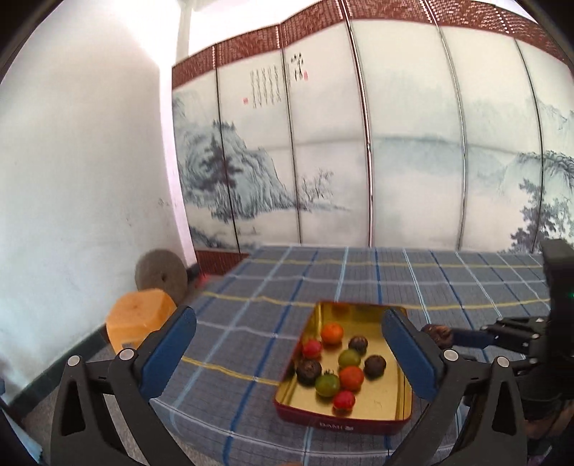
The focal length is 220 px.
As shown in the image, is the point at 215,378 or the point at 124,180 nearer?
the point at 215,378

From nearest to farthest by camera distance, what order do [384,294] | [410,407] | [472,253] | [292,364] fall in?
[410,407], [292,364], [384,294], [472,253]

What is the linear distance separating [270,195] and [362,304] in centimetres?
112.4

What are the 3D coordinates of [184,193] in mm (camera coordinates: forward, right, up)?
(1638, -852, 405)

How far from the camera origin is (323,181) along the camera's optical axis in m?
1.175

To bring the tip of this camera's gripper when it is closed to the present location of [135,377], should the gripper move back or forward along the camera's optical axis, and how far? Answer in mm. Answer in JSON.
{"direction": "back", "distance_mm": 77}

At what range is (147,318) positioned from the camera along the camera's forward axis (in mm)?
700

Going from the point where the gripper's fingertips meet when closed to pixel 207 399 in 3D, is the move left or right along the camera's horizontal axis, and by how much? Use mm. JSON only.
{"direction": "left", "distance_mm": 126}

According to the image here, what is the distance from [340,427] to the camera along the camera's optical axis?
196 millimetres

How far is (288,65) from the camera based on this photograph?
1.031m

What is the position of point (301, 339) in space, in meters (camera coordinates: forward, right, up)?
(0.334, 0.022, -0.157)

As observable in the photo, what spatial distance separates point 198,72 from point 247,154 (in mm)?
845

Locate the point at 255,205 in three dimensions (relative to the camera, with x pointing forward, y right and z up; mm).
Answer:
(1467, -220, 251)

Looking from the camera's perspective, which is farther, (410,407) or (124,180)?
(124,180)

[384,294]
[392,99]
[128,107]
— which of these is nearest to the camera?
[384,294]

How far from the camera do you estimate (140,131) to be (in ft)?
4.123

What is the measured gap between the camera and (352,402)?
0.753ft

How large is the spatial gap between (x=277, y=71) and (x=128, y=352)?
4.928 ft

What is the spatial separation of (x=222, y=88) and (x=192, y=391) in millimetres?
1637

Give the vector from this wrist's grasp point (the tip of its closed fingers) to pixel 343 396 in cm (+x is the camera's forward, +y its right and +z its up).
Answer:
(10.5, 7.4, -17.1)

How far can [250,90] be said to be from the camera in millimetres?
1166

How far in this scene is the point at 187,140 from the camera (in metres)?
1.446

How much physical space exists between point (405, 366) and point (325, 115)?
119.3 cm

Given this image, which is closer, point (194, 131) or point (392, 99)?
point (392, 99)

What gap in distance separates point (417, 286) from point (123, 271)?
1.719 m

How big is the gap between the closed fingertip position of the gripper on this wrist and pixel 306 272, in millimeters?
509

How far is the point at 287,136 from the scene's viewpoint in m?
1.226
